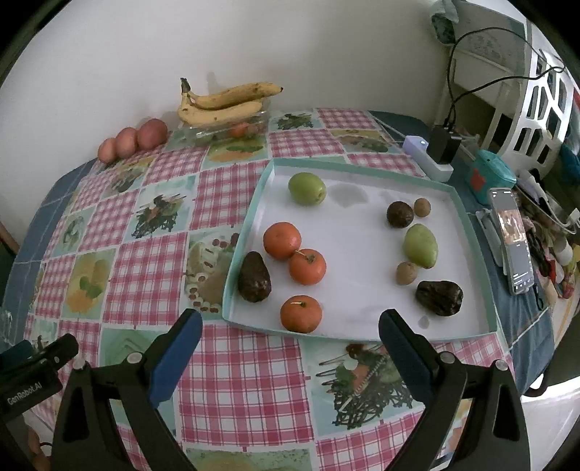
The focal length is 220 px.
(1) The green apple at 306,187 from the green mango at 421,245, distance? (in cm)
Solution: 14.8 cm
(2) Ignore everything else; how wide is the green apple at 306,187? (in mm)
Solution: 48 mm
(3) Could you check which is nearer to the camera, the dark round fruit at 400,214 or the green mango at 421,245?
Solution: the green mango
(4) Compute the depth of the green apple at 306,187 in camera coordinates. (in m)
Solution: 0.260 m
